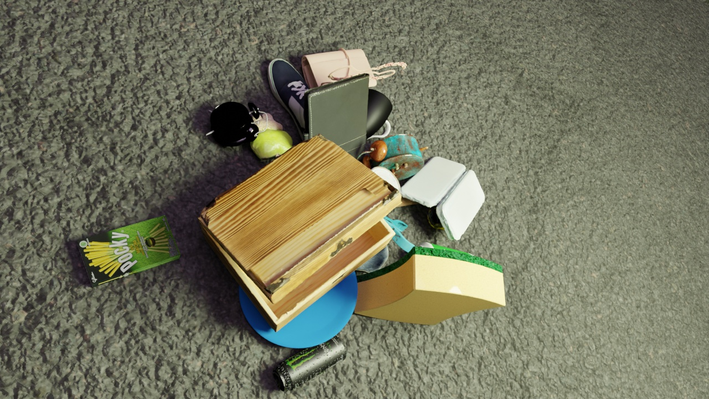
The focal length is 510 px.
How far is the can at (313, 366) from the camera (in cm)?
93.0
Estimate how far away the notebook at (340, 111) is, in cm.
107.5
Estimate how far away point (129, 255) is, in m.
0.878
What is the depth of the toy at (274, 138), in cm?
107.9
